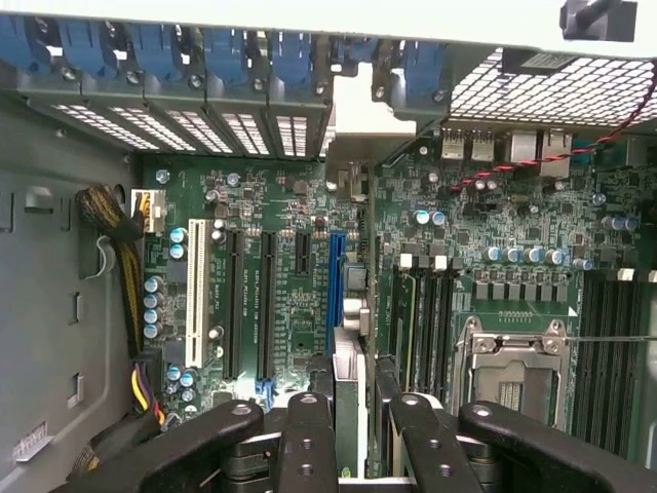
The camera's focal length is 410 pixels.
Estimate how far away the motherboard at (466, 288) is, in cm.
25.9
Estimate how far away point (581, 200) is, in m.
0.254
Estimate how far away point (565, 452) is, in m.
0.083
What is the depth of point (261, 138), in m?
0.186
